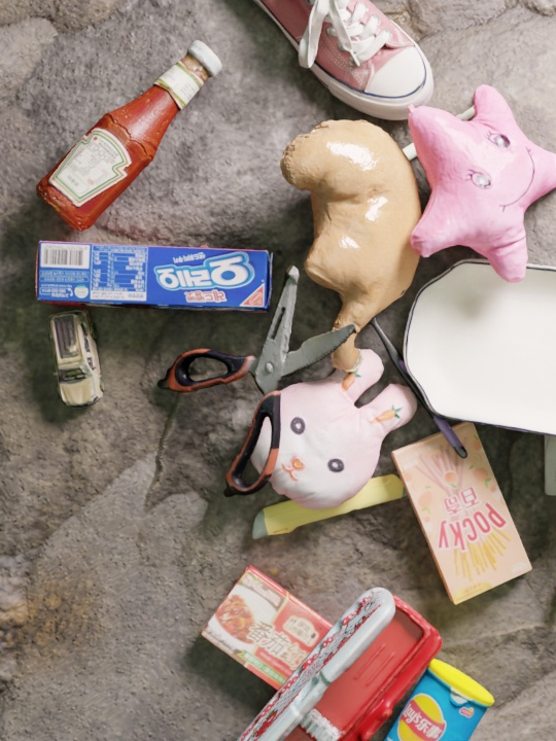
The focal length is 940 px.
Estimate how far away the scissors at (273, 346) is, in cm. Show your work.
Edge pixels: (159, 386), (300, 273)
Actual span across the view ≈ 16.2 cm
Span in the image = √((300 - 159)² + (386 - 273)²) = 181 px
Distance from the camera = focal length · actual span / span in the image = 940 · 16.2 / 181 = 84.1 cm
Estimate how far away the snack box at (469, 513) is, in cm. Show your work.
Edge pixels: (430, 435), (492, 587)
Actual span across the view ≈ 15.8 cm
Span in the image = √((492 - 430)² + (587 - 435)²) = 164 px
Distance from the camera = focal length · actual span / span in the image = 940 · 15.8 / 164 = 90.6 cm
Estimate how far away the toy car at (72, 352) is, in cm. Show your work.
Edge pixels: (70, 310), (82, 407)
Actual span across the view ≈ 9.0 cm
Span in the image = √((82 - 70)² + (407 - 310)²) = 98 px
Distance from the camera = focal length · actual span / span in the image = 940 · 9.0 / 98 = 86.3 cm
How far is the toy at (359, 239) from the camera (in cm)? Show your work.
Edge pixels: (323, 122), (369, 322)
Actual span across the view ≈ 18.8 cm
Span in the image = √((369 - 323)² + (322 - 122)²) = 205 px
Distance from the camera = focal length · actual span / span in the image = 940 · 18.8 / 205 = 86.2 cm
